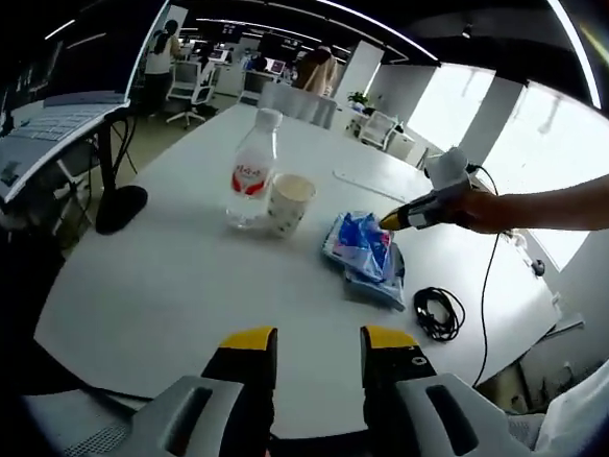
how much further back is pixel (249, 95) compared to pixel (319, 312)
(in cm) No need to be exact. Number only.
212
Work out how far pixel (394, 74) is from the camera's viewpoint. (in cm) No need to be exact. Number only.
464
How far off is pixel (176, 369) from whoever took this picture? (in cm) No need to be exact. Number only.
15
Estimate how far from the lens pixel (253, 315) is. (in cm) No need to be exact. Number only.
23
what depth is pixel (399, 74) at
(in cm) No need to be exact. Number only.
442
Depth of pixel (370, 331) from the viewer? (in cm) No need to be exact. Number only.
9
